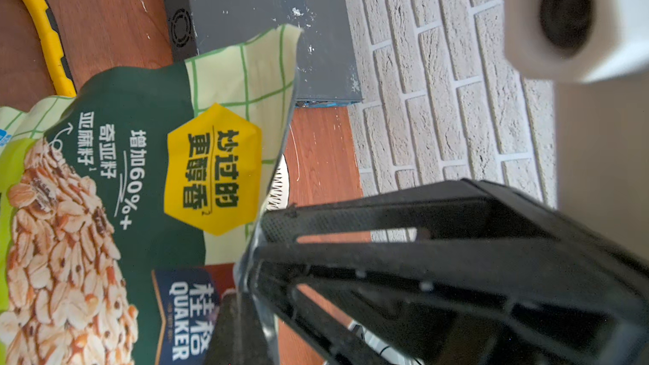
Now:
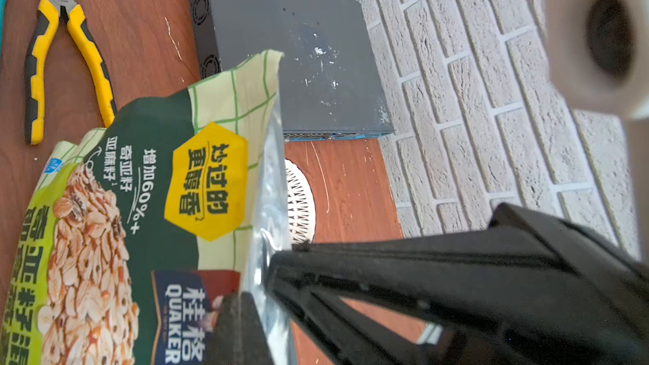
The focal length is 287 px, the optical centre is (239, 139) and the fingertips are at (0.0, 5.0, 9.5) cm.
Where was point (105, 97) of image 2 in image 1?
[54, 53]
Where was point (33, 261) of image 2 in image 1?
out of view
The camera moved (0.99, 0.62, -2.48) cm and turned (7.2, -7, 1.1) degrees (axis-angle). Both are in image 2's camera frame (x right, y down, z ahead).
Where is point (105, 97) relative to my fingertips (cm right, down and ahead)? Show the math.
Same point in image 1: (54, 53)
Lens distortion: small
Corrected for the turn = (54, 53) rotated by (-7.2, 7, -1.1) degrees = (103, 98)
Disparity in x = 103 − 105 = -2 px, too small to triangulate
Estimated depth ≈ 27.5 cm
Right of the camera ≈ -12.9 cm
Down from the camera ≈ -3.8 cm
Offset = (right, down, depth) − fingertips = (-12.9, -3.8, 27.5) − (0.0, 5.0, 9.5) = (-12.9, -8.8, 18.0) cm
If I closed now, would that point be between the fingertips? no
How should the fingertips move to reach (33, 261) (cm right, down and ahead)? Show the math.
Same point in image 1: out of view, so can't triangulate
Estimated depth ≈ 17.4 cm
Right of the camera ≈ -12.5 cm
Down from the camera ≈ 6.9 cm
Offset = (right, down, depth) − fingertips = (-12.5, 6.9, 17.4) − (0.0, 5.0, 9.5) = (-12.5, 1.9, 7.9) cm
If I closed now, would that point be between the fingertips? no
